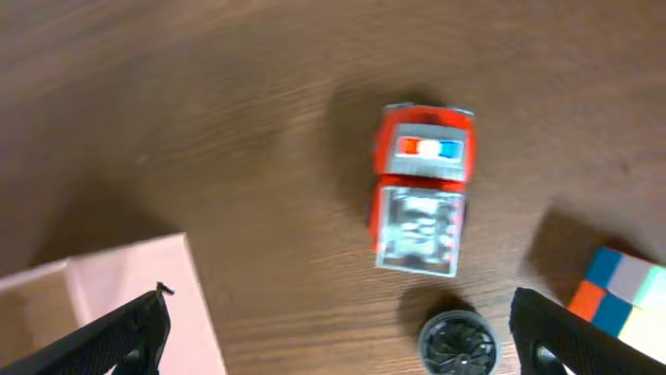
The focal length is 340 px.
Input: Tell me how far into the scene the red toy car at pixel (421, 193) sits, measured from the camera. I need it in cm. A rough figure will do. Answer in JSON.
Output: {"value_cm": 17}
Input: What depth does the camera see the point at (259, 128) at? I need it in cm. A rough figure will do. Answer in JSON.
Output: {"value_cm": 27}
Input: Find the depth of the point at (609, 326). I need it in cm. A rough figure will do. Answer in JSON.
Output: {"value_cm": 19}
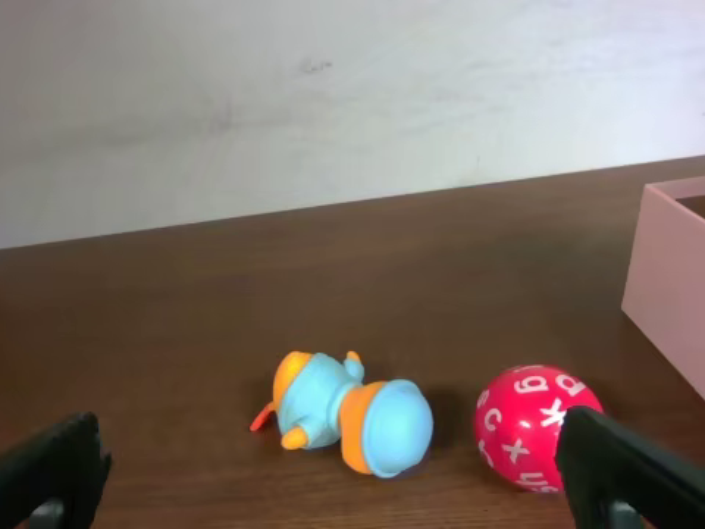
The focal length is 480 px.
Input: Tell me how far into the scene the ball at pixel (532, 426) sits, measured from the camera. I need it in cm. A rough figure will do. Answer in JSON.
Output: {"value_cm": 23}
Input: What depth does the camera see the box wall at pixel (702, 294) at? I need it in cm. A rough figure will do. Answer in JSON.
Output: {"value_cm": 28}
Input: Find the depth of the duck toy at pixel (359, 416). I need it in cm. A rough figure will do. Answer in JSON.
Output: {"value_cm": 26}
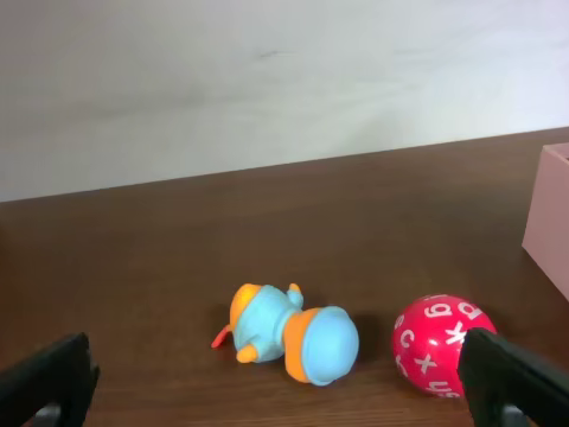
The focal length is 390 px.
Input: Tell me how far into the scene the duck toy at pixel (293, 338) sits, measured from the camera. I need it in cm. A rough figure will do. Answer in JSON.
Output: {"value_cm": 27}
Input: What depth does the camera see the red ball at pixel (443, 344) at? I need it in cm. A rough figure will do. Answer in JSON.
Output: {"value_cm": 23}
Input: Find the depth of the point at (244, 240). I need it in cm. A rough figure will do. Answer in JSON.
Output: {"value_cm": 45}
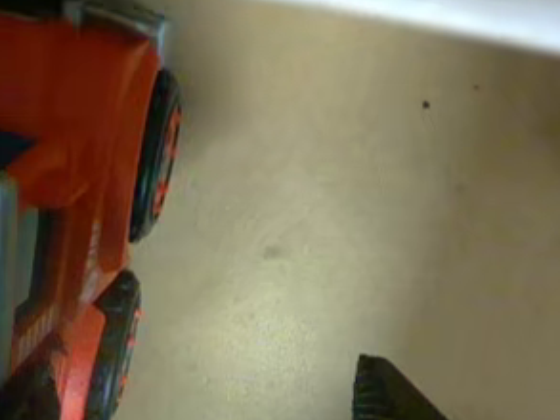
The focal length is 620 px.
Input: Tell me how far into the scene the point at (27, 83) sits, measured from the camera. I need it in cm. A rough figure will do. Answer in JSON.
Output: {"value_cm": 9}
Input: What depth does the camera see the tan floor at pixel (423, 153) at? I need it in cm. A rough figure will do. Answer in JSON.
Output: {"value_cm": 14}
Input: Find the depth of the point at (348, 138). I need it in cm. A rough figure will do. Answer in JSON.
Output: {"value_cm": 14}
